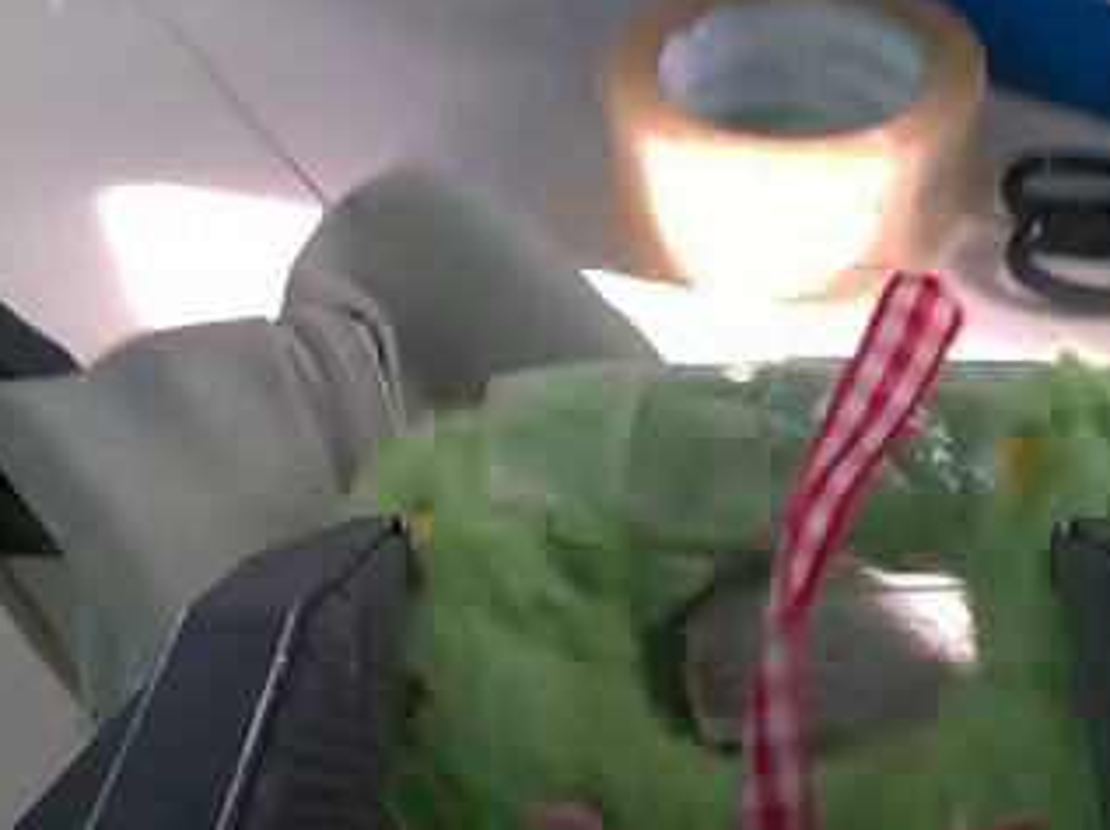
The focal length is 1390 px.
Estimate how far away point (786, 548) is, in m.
0.102
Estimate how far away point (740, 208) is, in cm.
36.0
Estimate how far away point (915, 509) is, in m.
0.106
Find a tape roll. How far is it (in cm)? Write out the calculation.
Pixel: (817, 194)
Opposite edges: (614, 131), (971, 131)
Span in pixels = 971 - 614 = 357 px
True span ~ 9.3 cm
Depth = focal length * true span / span in pixels = 1390 * 9.3 / 357 = 36.2 cm
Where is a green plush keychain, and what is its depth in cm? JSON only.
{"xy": [723, 600], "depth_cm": 10.4}
